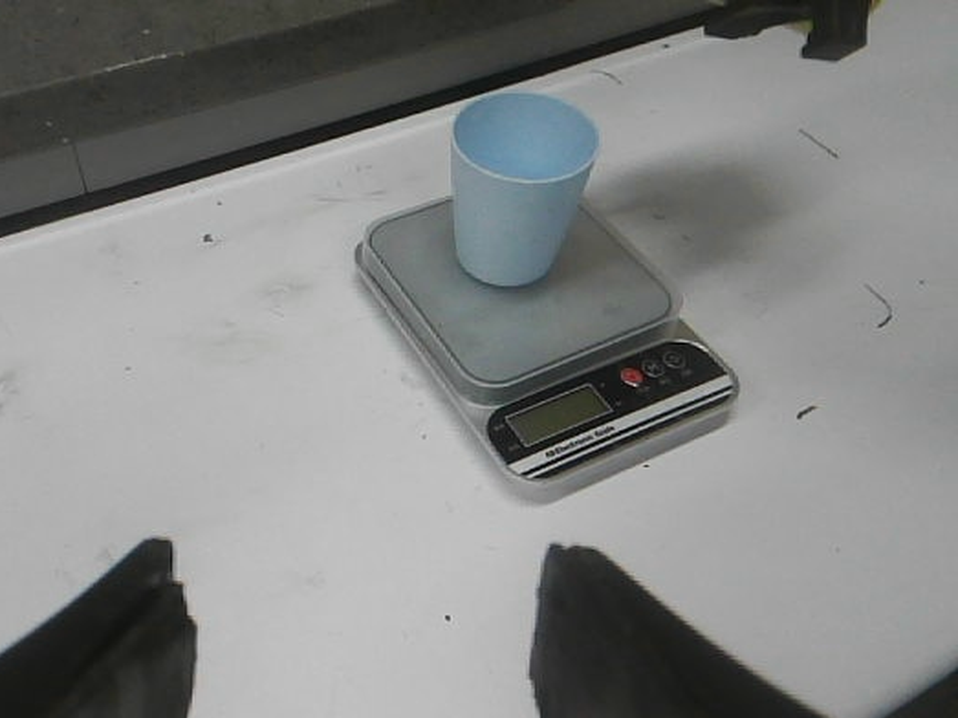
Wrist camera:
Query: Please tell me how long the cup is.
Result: 10.0 centimetres
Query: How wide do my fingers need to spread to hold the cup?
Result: 6.7 centimetres
